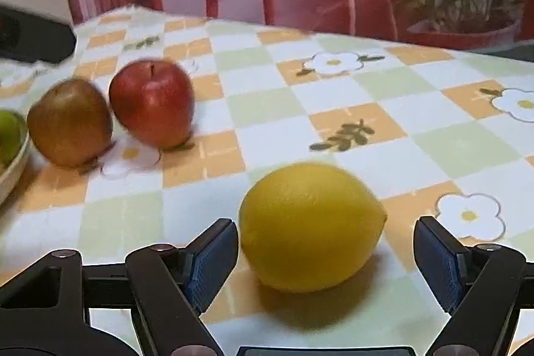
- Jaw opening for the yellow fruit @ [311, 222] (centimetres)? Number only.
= 5
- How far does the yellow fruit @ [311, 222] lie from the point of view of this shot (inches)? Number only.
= 6
